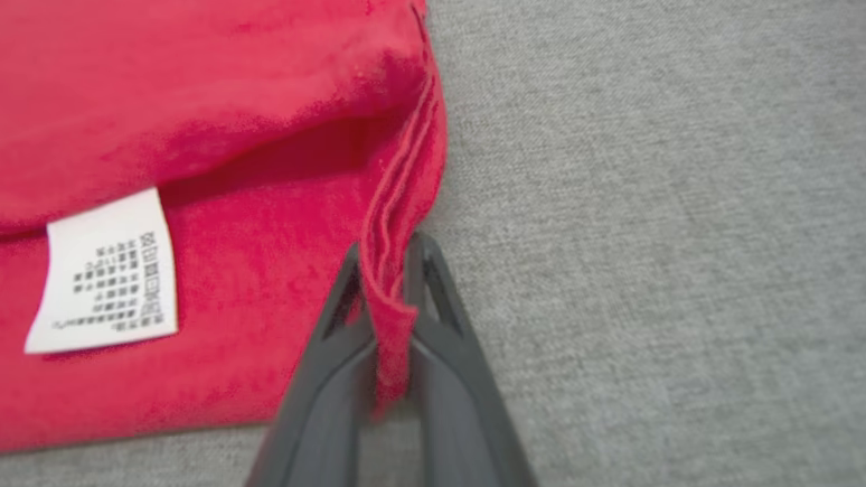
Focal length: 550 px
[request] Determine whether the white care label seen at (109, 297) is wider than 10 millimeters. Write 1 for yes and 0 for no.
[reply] 1
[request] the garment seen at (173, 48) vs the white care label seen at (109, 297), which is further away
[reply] garment
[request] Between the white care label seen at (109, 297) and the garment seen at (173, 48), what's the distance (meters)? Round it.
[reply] 0.08
